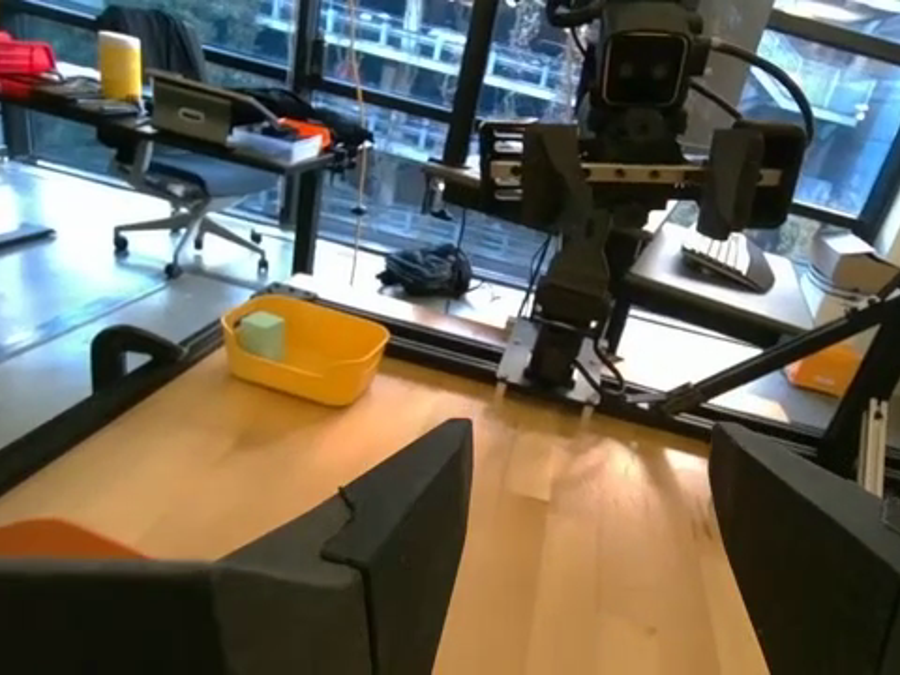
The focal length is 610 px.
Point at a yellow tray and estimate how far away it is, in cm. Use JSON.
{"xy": [334, 340], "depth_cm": 67.1}
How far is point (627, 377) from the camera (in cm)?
78.9
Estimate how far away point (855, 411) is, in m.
0.699
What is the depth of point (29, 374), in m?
1.871
